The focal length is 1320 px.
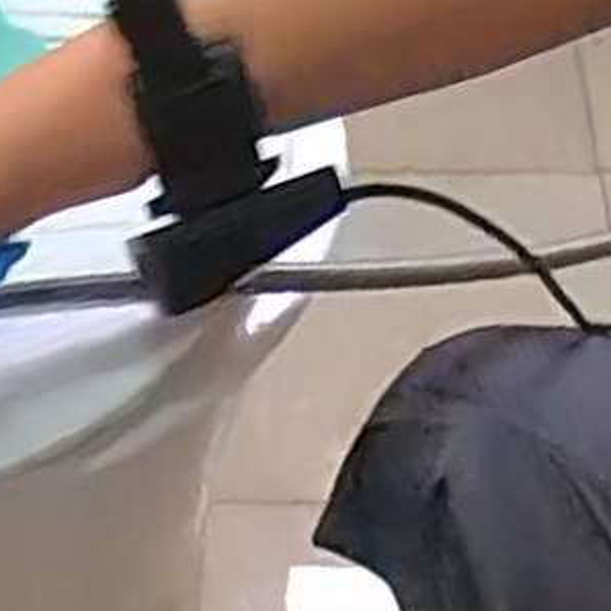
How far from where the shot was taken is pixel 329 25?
39.7 centimetres

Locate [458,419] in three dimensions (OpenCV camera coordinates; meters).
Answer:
(0.064, 0.048, 0.567)

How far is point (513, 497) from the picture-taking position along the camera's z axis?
54.7 cm

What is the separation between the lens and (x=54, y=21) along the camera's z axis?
0.590 metres

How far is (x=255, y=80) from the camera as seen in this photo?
402mm

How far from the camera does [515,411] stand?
0.562 meters

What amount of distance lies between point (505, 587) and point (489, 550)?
0.016 metres

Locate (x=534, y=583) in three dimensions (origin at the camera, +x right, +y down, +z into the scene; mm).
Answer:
(91, 111, 546)

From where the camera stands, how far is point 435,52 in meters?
0.412

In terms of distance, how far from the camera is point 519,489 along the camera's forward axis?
54.6cm

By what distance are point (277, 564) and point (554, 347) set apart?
33.2 centimetres

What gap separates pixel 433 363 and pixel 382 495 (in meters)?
0.071

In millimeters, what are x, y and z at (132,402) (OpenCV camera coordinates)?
(-62, 35, 471)

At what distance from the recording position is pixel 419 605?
563mm

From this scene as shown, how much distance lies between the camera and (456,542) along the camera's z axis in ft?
1.825

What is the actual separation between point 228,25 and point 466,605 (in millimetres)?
278
